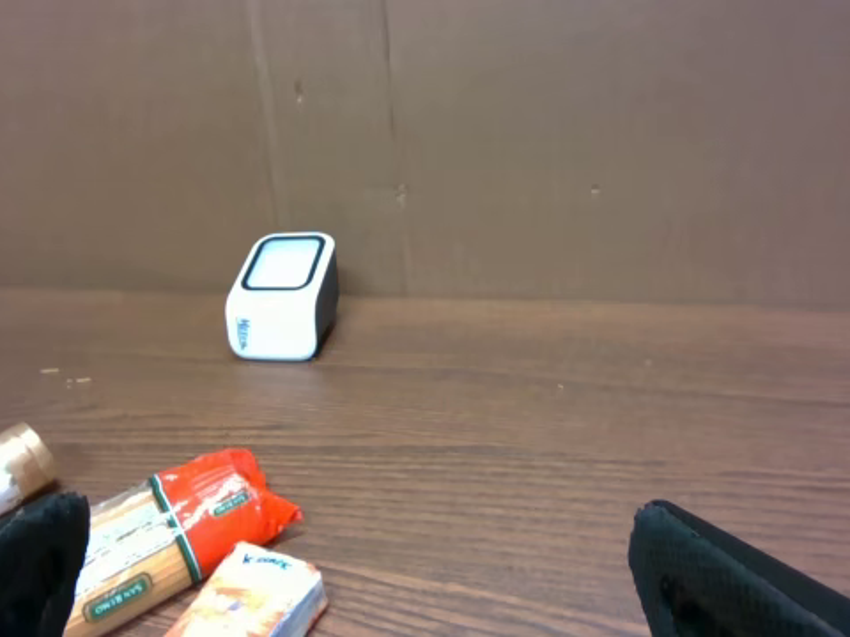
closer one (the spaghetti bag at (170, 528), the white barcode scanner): The spaghetti bag
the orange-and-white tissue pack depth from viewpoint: 10.7 inches
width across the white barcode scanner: 4.2 inches
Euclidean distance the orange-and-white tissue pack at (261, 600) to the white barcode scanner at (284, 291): 12.3 inches
